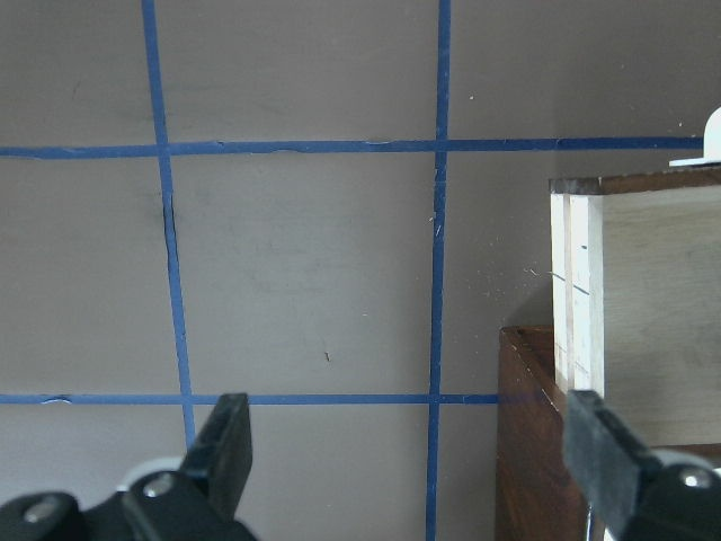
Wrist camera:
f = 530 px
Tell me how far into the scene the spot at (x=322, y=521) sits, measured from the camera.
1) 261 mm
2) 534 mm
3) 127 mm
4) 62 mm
2
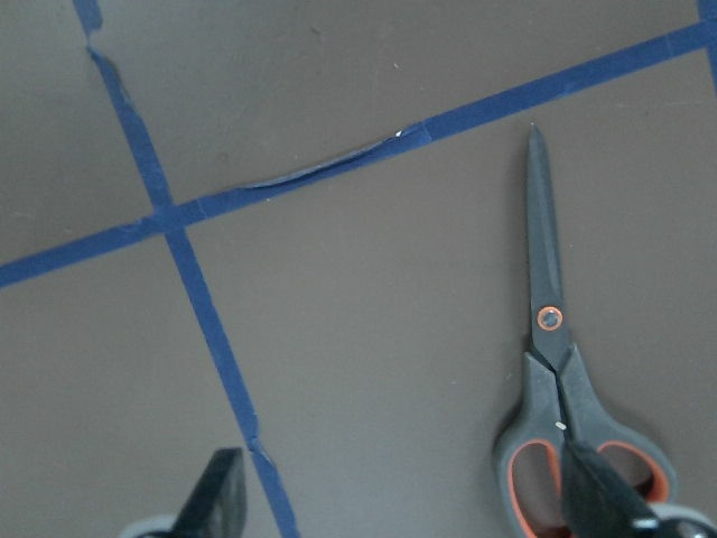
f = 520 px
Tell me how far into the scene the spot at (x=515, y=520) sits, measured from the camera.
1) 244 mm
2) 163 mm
1
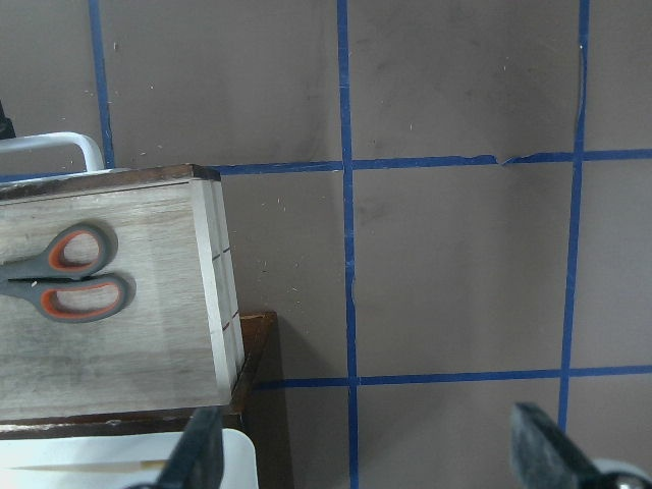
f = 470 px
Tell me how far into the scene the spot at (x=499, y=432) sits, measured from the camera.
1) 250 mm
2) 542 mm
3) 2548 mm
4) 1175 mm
2
